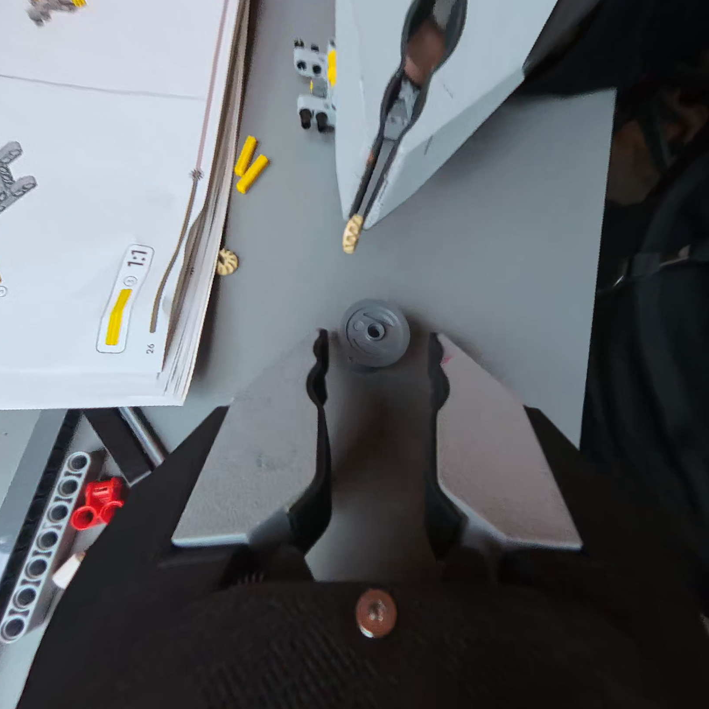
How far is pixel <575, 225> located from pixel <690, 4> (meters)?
0.154

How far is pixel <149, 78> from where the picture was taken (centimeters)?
18.2

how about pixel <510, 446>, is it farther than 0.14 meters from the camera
No

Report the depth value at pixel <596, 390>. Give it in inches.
9.6

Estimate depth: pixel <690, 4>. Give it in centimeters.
20.8

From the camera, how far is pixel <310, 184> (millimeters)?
187

